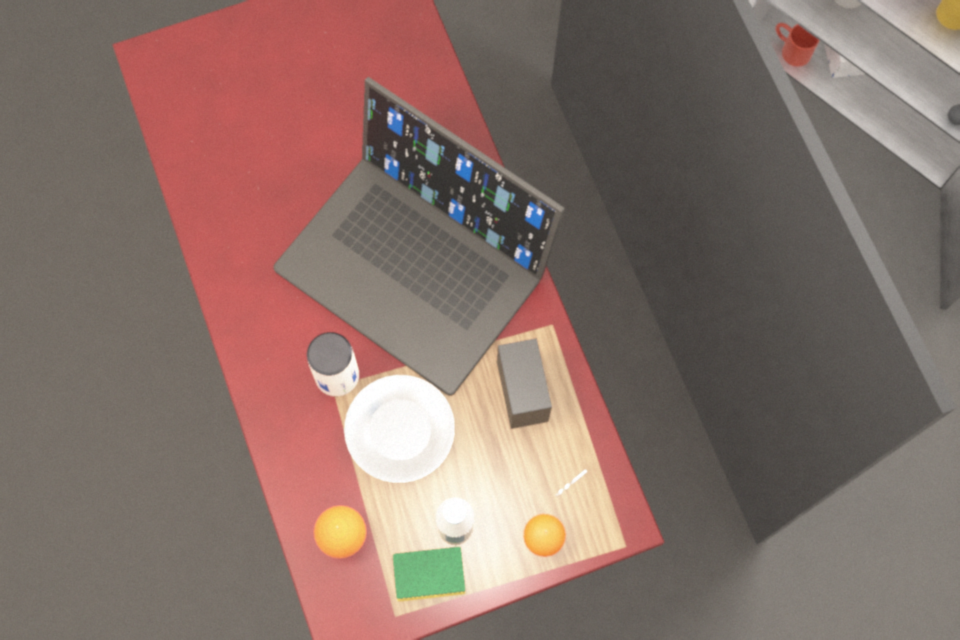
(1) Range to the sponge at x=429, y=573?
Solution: 1.86 m
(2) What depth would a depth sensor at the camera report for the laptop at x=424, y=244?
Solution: 2.05 m
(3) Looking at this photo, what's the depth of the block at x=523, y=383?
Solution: 1.90 m
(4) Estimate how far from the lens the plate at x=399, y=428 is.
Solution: 1.96 m
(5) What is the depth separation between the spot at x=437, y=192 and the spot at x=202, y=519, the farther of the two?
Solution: 0.61 m
